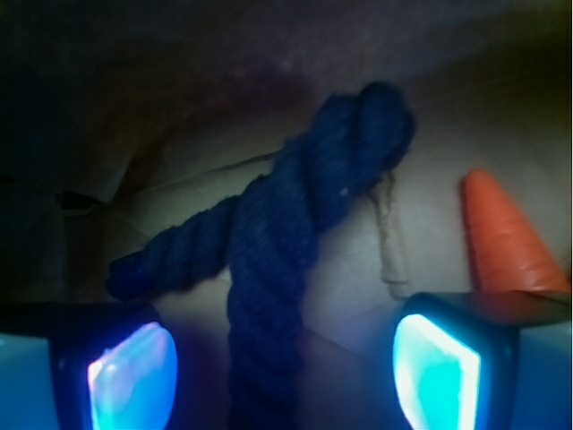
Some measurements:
How long would a straight line from the orange carrot at column 501, row 238 to the spot at column 378, row 44 be?
(A) 3.2 centimeters
(B) 6.6 centimeters
B
What's the z-distance of the spot at column 99, row 200 from the camera?
(A) 45.6 centimeters
(B) 10.0 centimeters
(C) 21.3 centimeters
B
what is distance between the spot at column 342, row 359 and the spot at column 99, row 200
(A) 9.4 centimeters
(B) 26.5 centimeters
(C) 18.8 centimeters
(D) 13.3 centimeters
A
How far apart, point to point, are the spot at column 517, row 31 and the spot at column 547, row 176?
(A) 40.4 centimeters
(B) 10.0 centimeters
(C) 20.1 centimeters
(D) 5.0 centimeters
D
depth from camera for the orange carrot at column 501, row 238
(A) 3.9 centimeters
(B) 6.9 centimeters
B
Can you tell how far the spot at column 207, row 245 is from the camera?
(A) 8.4 centimeters
(B) 17.7 centimeters
A
